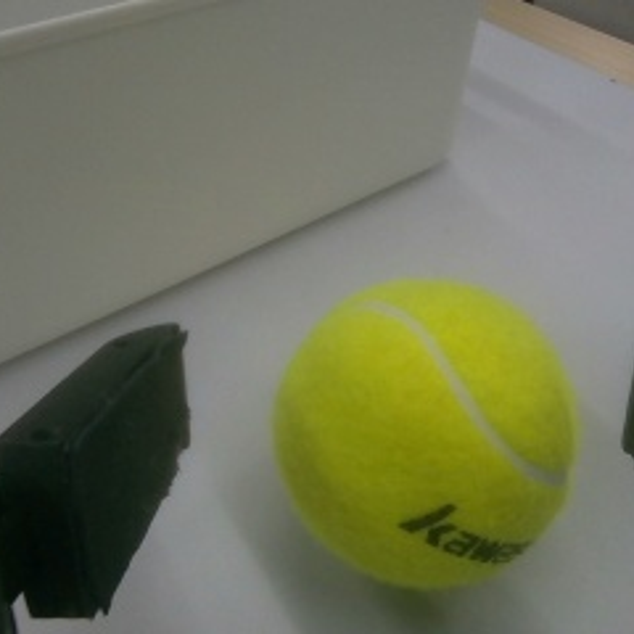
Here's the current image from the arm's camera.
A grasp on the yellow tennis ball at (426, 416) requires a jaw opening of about 5.9 cm.
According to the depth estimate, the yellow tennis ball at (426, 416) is 10.0 cm from the camera.
